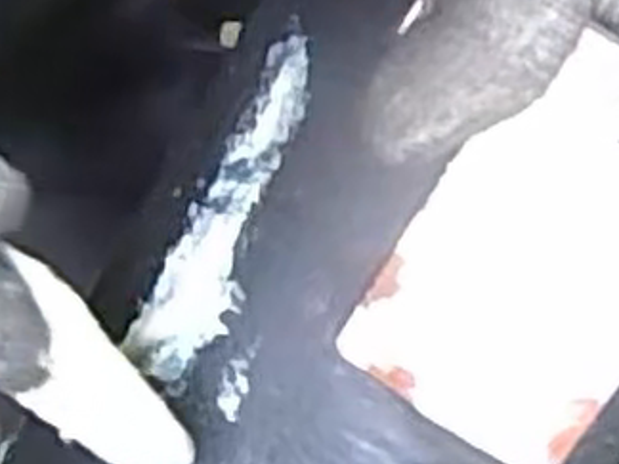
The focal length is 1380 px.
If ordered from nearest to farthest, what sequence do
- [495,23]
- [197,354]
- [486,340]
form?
1. [495,23]
2. [486,340]
3. [197,354]

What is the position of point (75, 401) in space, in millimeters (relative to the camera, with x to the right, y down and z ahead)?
(-53, 39, 313)

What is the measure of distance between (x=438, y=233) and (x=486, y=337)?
0.02 metres

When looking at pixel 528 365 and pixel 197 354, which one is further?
pixel 197 354

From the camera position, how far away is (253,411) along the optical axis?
1.008 ft

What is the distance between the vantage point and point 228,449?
0.31 meters

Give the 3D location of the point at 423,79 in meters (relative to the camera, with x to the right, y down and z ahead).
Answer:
(0.022, -0.029, 0.261)

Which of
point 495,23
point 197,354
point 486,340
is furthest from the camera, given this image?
point 197,354

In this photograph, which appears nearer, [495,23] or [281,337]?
[495,23]

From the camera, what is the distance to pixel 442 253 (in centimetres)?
28.3

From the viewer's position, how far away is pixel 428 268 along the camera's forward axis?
0.928ft

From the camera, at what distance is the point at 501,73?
25.5 cm

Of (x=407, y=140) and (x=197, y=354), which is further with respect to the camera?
(x=197, y=354)

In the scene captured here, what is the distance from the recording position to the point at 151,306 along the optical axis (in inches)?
12.91

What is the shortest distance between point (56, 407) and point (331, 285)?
7.1 cm

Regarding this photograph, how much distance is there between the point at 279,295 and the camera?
306mm

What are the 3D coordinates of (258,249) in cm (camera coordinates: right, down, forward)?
(-1.1, 0.4, 31.0)

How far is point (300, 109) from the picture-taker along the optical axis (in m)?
0.31

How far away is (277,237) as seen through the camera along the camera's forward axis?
308 mm

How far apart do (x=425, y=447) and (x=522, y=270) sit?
4.6 centimetres

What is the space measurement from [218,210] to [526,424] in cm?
8.6

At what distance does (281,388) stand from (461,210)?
58mm

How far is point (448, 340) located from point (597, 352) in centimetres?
3.1
